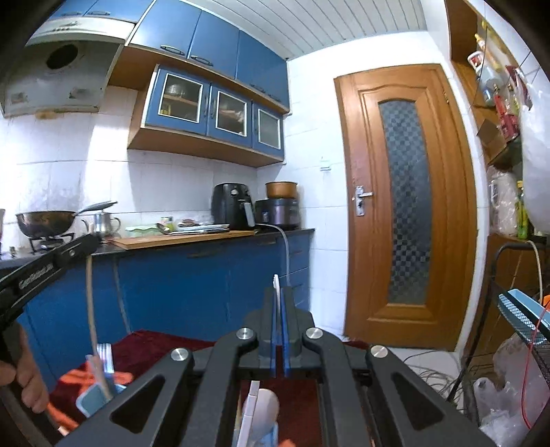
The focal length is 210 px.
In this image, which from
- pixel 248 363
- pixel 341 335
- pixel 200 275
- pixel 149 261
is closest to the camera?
pixel 248 363

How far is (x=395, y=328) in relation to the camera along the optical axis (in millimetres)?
1099

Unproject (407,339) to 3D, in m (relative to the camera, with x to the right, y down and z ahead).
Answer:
(0.849, 0.648, 1.056)

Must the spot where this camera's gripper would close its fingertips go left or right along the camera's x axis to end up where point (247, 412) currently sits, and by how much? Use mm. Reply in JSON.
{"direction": "left", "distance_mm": 23}

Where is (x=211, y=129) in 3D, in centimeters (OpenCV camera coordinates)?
(-35.3, -60.5, 101.9)

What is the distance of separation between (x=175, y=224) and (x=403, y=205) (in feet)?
4.431

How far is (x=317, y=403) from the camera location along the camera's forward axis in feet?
0.772

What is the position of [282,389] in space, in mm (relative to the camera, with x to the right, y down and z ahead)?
(10, 238, 273)

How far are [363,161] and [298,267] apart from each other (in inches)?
31.32

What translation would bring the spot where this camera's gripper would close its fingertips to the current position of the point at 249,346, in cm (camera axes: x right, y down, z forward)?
(-1.2, 0.7, -5.2)

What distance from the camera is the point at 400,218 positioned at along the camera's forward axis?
3.516 feet

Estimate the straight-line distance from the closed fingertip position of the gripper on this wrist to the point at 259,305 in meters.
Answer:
1.025

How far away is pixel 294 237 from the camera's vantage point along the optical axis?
1332mm

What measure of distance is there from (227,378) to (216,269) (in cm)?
85.3

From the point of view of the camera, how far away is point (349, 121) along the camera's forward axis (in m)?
1.149

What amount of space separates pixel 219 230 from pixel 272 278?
0.428 meters

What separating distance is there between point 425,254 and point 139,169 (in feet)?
5.704

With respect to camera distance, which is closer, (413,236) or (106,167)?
(106,167)

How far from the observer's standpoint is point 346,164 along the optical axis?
4.036ft

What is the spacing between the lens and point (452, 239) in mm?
897

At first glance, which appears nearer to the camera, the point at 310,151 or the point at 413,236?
the point at 413,236

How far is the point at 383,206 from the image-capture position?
3.651 feet

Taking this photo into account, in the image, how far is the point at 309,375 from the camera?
65 mm

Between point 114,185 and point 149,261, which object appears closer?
point 149,261

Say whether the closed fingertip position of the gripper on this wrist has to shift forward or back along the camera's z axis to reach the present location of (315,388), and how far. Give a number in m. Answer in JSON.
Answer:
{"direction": "forward", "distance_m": 0.139}

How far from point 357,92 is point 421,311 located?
1469mm

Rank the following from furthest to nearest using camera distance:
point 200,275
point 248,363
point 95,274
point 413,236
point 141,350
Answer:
point 413,236, point 200,275, point 95,274, point 141,350, point 248,363
